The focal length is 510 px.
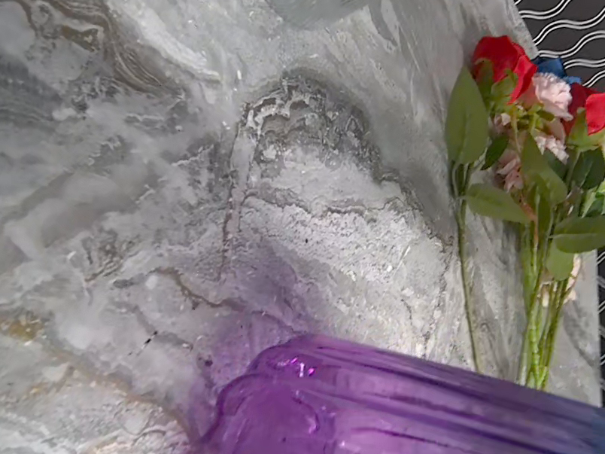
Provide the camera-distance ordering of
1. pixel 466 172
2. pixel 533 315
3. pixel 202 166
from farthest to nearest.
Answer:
pixel 533 315
pixel 466 172
pixel 202 166

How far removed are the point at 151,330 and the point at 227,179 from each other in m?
0.069

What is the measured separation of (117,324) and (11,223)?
46 millimetres

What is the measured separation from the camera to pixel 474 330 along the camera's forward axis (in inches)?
16.02

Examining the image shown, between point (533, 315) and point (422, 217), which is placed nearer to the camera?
point (422, 217)

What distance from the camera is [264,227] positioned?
9.72 inches

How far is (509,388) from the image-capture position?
0.547 feet

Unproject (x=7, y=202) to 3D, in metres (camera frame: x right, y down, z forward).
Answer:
(-0.089, -0.007, 0.169)

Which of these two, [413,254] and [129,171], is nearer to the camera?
[129,171]

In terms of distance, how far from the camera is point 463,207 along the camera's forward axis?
0.402 meters

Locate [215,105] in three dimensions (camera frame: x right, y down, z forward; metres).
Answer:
(-0.037, -0.051, 0.231)

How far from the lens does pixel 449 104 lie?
1.328 feet

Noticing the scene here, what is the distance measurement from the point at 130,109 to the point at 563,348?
59.0 cm

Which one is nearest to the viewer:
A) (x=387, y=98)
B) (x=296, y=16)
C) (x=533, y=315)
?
(x=296, y=16)

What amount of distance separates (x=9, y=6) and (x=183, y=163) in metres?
0.075

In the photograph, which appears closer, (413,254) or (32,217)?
(32,217)

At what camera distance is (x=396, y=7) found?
36.2 cm

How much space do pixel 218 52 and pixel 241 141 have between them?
0.127 feet

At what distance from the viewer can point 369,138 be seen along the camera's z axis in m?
0.319

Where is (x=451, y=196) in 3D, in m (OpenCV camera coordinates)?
(0.123, -0.024, 0.402)

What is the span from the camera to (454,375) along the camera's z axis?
172 mm

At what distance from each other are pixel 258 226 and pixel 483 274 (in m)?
0.268

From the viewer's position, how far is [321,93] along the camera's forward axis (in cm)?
28.7
